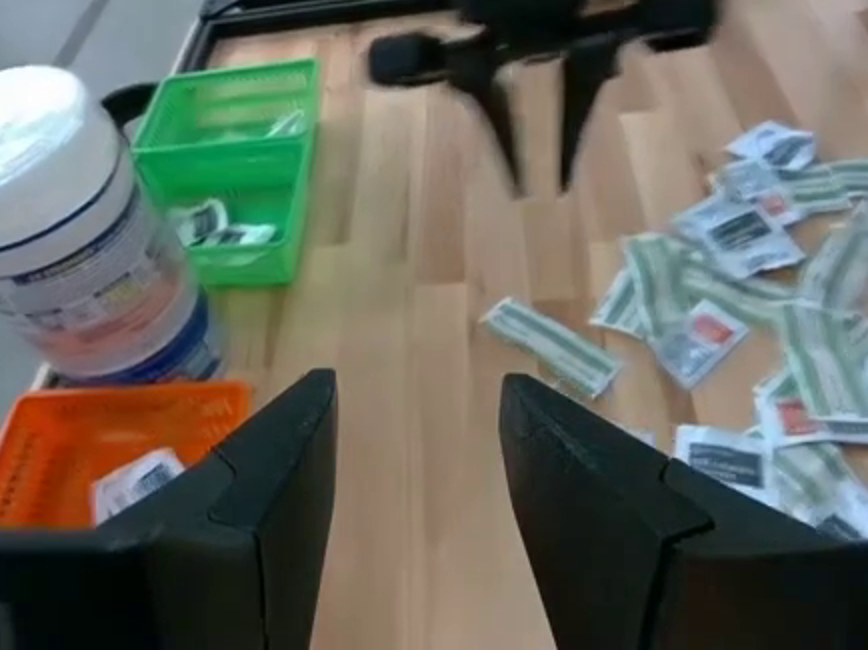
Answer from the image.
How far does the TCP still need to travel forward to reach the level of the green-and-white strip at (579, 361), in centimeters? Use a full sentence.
The along-axis distance from the fingertips to the green-and-white strip at (579, 361) works out to 28.6 centimeters.

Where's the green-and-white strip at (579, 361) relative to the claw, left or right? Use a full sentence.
In the photo, the green-and-white strip at (579, 361) is found to the right of the gripper.

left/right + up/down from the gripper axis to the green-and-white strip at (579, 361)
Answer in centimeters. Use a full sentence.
It's 12.3 centimeters right and 12.8 centimeters down in the gripper's frame.

